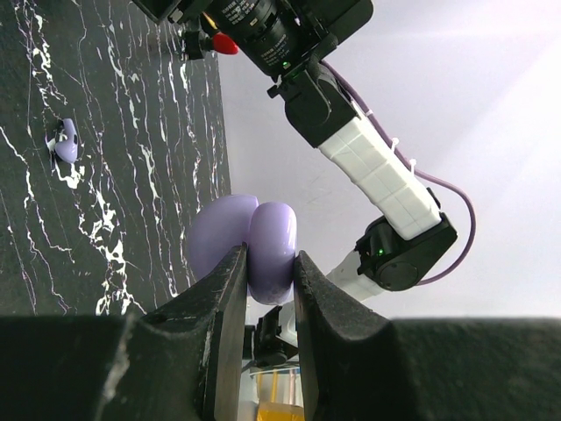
Input: What's the depth of point (480, 223) in this frame in inches? Spell it out.
Output: Thirty-one inches.
Input: What is the depth value of point (240, 119) in inches? Spell it out.
Output: Thirty-one inches.
Input: What depth does the camera see point (46, 177) at in inches? Spell it out.
Output: Nine inches.
Input: Camera-to-point (308, 336) range in inches? Spell it out.
Output: Three inches.
Input: Camera distance of point (210, 196) in inches? Spell it out.
Output: Twenty-four inches.
